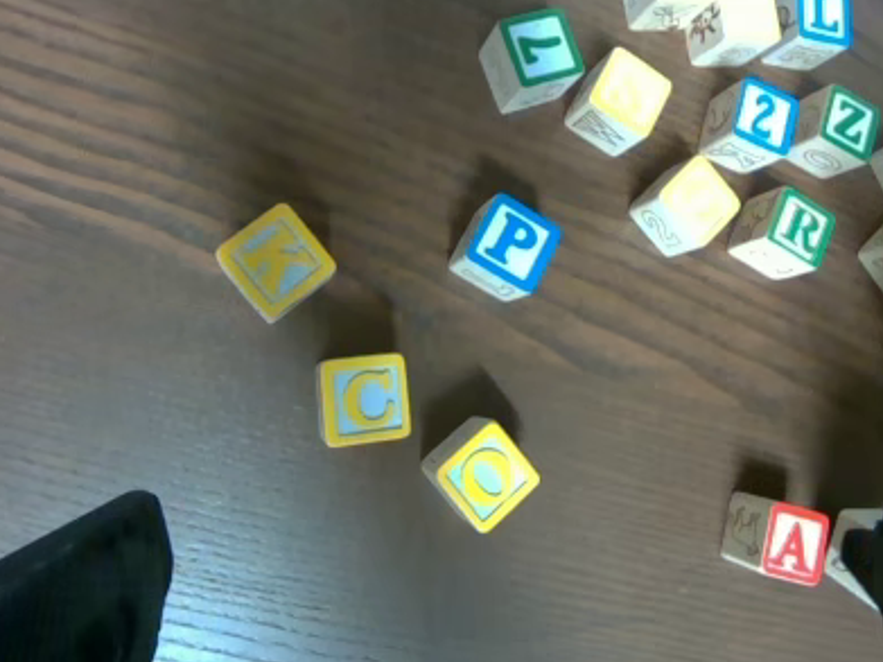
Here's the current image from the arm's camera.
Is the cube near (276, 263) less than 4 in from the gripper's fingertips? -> No.
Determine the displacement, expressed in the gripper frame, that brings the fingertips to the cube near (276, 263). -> 3.2 in left / 1.4 in down / 6.3 in forward.
